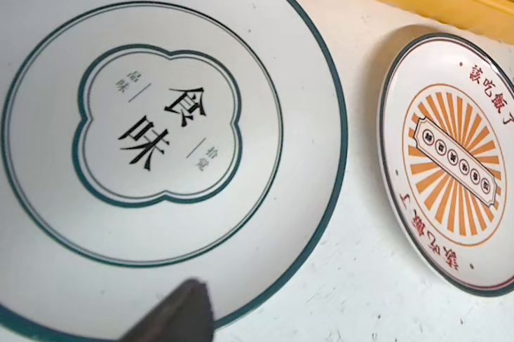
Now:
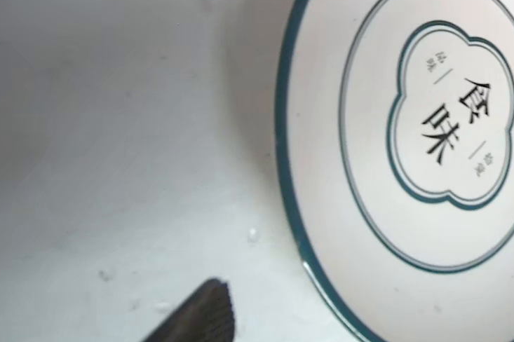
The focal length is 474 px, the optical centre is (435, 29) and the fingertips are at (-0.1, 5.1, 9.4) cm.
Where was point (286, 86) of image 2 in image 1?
out of view
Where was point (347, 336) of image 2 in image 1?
out of view
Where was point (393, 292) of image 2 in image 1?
[98, 295]
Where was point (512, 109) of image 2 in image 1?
[236, 104]
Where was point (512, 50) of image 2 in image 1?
[227, 53]
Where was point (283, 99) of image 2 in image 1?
out of view
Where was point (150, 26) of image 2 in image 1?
out of view
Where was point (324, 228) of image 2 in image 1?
out of view
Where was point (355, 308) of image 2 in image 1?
[44, 321]
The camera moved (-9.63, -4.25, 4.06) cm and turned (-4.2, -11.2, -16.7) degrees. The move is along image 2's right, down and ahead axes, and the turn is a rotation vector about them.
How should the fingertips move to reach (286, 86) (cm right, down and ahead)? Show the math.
In image 1: out of view, so can't triangulate
Estimated depth ~ 14.7 cm
Right of the camera ~ -4.6 cm
Down from the camera ~ 1.6 cm
From the fingertips = (right, down, depth) - fingertips = (-4.6, 1.6, 14.7) - (-0.1, 5.1, 9.4) = (-4.5, -3.5, 5.3) cm
Would closing now pinch that exact spot? no
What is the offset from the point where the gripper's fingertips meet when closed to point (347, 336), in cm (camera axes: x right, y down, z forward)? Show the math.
In image 1: out of view, so can't triangulate
Estimated depth ~ 16.5 cm
Right of the camera ~ -3.1 cm
Down from the camera ~ 10.0 cm
From the fingertips = (right, down, depth) - fingertips = (-3.1, 10.0, 16.5) - (-0.1, 5.1, 9.4) = (-3.0, 4.9, 7.1) cm
Would closing now pinch that exact spot? no
